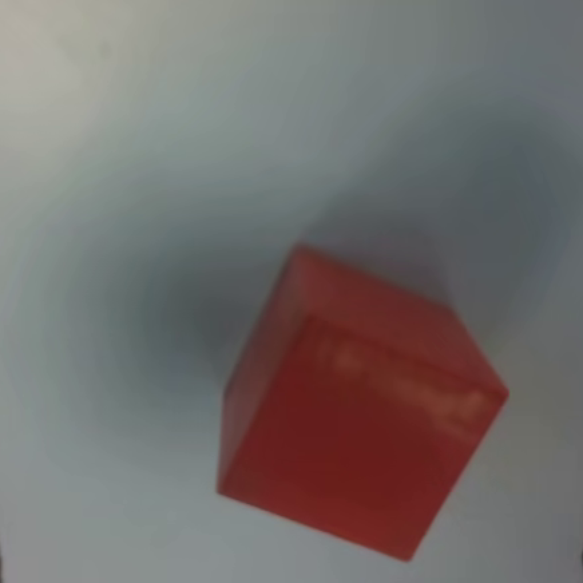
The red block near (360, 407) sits 27mm from the gripper's fingertips.
